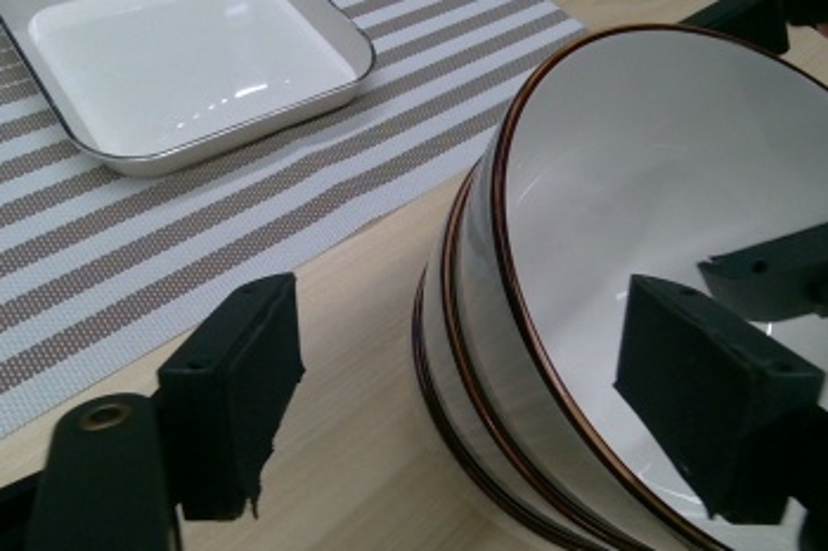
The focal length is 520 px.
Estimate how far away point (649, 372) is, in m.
0.093
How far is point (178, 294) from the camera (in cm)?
20.4
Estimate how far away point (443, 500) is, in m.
0.181
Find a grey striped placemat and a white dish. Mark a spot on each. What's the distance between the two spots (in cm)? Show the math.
Grey striped placemat: at (79, 261), depth ≈ 20.4 cm
White dish: at (173, 76), depth ≈ 26.2 cm
Difference in the image plane ≈ 9.8 cm
Depth difference = 26.2 − 20.4 = 5.8 cm
Total distance = √(difference in the image plane² + depth difference²) = √(9.8² + 5.8²) = 11.4 cm
